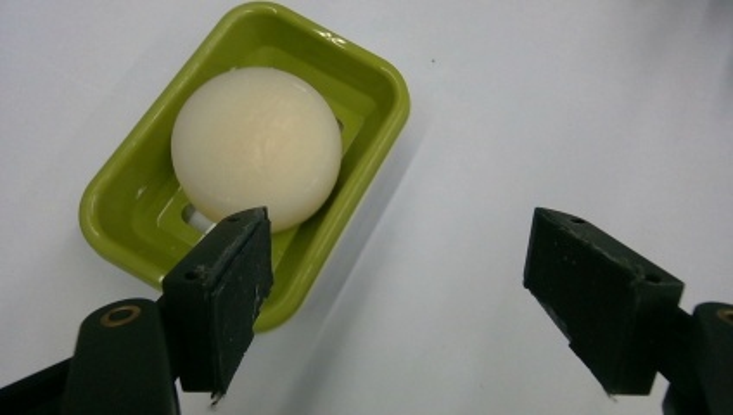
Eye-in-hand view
### whats closer to the camera the soap near 254,159 or the dish near 381,95
Reply in plain English.
Between the soap near 254,159 and the dish near 381,95, the one that comes first in depth is the soap.

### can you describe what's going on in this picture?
a smooth, rounded cream-coloured object, which looks like a bar of soap, is sitting in a green rectangular dish with rounded corners. two dark gripper fingers reach in from the bottom of the view, one on the left and one on the right. the rest of the scene is mostly a plain pale surface.

### How far from the camera would you say the spot at pixel 407,108 is, in metres? Reply in plain English.
The estimated depth of the spot at pixel 407,108 from the camera is 0.17 meters.

### Depth to the spot at pixel 332,275, please. Measure in metres. Reply in plain English.
Along the camera's viewing axis, the spot at pixel 332,275 is 0.18 meters out.

### For this image, is the spot at pixel 301,341 less than 0.1 meters away from the camera?
no

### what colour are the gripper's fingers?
black, or very dark

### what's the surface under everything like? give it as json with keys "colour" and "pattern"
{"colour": "white or pale grey", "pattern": "plain"}

